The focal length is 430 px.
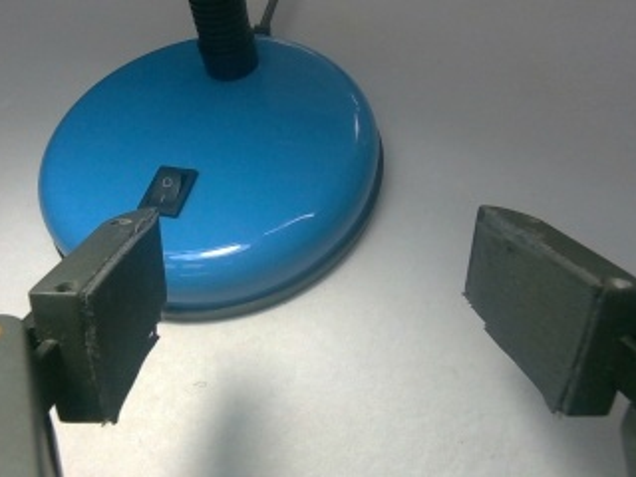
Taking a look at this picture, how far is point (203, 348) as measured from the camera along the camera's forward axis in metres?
0.14

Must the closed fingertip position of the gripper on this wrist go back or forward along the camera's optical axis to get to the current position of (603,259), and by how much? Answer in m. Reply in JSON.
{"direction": "back", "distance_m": 0.037}

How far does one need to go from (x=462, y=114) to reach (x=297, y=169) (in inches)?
3.66

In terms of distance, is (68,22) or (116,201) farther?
(68,22)

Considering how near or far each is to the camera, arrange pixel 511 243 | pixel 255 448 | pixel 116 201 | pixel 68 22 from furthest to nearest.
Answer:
pixel 68 22 > pixel 116 201 > pixel 255 448 > pixel 511 243

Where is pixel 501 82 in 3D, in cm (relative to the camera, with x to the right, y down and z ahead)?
(8.8, -7.5, 21.4)

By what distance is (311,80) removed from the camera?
0.592 ft

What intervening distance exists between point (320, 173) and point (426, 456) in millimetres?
94

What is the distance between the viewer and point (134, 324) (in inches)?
3.06

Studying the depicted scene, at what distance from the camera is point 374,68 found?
0.730ft

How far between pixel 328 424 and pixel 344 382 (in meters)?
0.01

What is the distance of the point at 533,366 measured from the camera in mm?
82

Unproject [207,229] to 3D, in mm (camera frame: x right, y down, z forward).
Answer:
(-37, -3, 142)

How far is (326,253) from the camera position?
0.501 feet

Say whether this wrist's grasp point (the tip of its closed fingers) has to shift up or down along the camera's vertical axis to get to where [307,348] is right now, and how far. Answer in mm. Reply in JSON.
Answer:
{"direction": "down", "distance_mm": 30}

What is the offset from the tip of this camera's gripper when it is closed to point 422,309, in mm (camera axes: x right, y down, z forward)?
(35, 17, 37)

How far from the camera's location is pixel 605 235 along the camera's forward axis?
164mm

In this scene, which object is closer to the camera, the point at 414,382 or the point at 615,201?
the point at 414,382

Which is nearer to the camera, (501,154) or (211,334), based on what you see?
(211,334)

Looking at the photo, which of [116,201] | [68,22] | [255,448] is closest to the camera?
[255,448]

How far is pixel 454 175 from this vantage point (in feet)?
0.60

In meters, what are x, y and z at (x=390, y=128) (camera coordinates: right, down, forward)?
(0.032, -0.050, 0.198)

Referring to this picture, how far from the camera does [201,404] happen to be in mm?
133

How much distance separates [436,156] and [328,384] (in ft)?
0.35

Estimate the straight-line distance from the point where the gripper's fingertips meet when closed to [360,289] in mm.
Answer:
46

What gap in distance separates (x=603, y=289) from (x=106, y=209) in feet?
0.47
